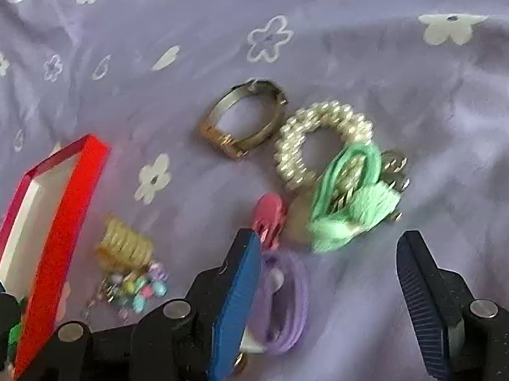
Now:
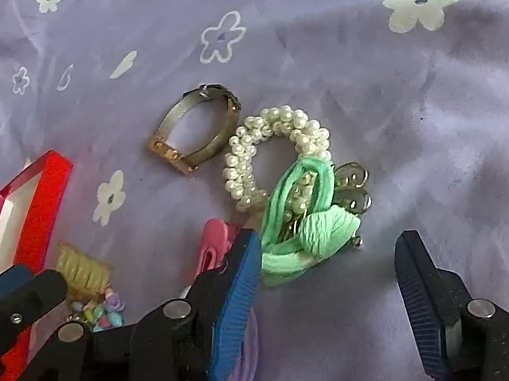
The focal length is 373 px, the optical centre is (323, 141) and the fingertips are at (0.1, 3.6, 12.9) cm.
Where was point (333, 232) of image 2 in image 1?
[377, 206]
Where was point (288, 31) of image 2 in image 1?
[333, 37]
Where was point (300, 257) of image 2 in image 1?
[348, 225]
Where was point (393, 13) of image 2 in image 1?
[427, 27]
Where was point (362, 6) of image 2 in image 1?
[400, 20]
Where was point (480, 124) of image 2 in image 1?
[499, 124]
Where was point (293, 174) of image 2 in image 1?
[343, 157]
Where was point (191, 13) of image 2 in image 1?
[234, 14]
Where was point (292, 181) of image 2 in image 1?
[343, 163]
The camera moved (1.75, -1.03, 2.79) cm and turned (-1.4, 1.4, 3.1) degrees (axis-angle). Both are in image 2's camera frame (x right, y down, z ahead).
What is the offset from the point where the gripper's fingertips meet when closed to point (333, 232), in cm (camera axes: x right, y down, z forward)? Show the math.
Match in image 1: (377, 206)
Lens distortion: small
Corrected for the turn = (377, 206) rotated by (1.4, -1.4, -3.1) degrees = (371, 194)
Shift in x = 371 − 333 = 38 px
Pixels from centre = 371 − 323 = 48 px
Depth = (focal length × move right − pixels from centre × move ahead) / shift = (373 × 1.75 − 48 × 2.79) / 38 = (652.75 − 133.92) / 38 = 518.83 / 38 = 13.7 cm
Right of the camera = (x − centre x) × depth / focal length = (333 − 323) × 13.7 / 373 = 0.4 cm
Down from the camera = (y − centre y) × depth / focal length = (232 − 141) × 13.7 / 373 = 3.3 cm
From the fingertips = (right, down, depth) − fingertips = (0.4, 3.3, 13.7) − (0.1, 3.6, 12.9) = (0.3, -0.3, 0.8) cm
Between the fingers? maybe
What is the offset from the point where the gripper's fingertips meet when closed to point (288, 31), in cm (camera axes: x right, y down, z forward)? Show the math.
Match in image 1: (333, 37)
Lens distortion: small
Corrected for the turn = (333, 37) rotated by (1.4, -1.4, -3.1) degrees = (318, 27)
Shift in x = 318 − 288 = 30 px
Pixels from centre = 318 − 323 = -5 px
Depth = (focal length × move right − pixels from centre × move ahead) / shift = (373 × 1.75 − (-5) × 2.79) / 30 = (652.75 − (-13.95)) / 30 = 666.7 / 30 = 22.2 cm
Right of the camera ≈ -2.1 cm
Down from the camera ≈ -6.8 cm
From the fingertips = (right, down, depth) − fingertips = (-2.1, -6.8, 22.2) − (0.1, 3.6, 12.9) = (-2.2, -10.4, 9.3) cm
Between the fingers? no
